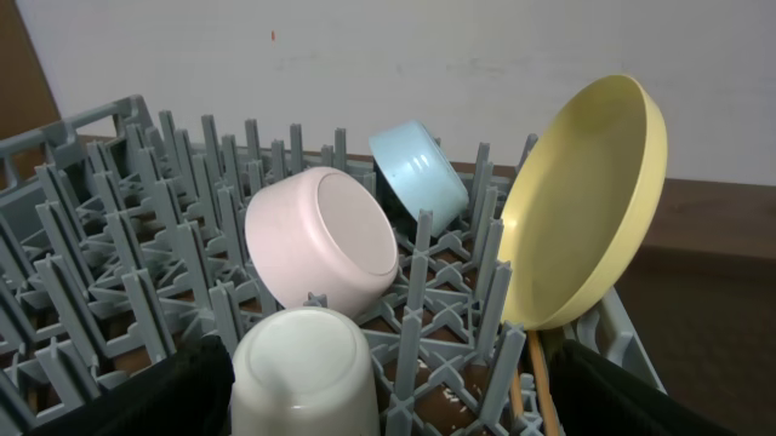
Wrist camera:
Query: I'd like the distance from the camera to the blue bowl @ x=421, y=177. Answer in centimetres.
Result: Looks like 34.1 cm.
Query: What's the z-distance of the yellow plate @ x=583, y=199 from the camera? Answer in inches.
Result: Approximately 11.1 in.
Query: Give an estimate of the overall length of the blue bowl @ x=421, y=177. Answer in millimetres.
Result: Around 102 mm, longest side.
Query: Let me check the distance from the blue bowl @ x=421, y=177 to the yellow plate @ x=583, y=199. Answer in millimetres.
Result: I'd say 129 mm.
